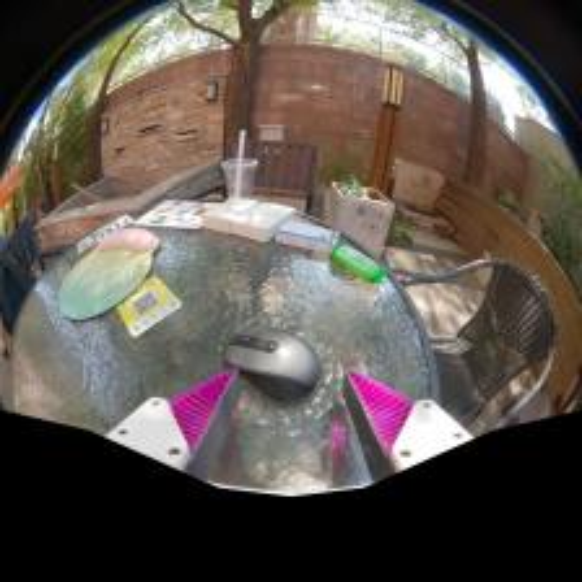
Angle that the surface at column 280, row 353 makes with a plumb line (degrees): 84
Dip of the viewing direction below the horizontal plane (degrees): 41
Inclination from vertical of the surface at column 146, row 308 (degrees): 89
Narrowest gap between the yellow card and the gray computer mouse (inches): 3.9
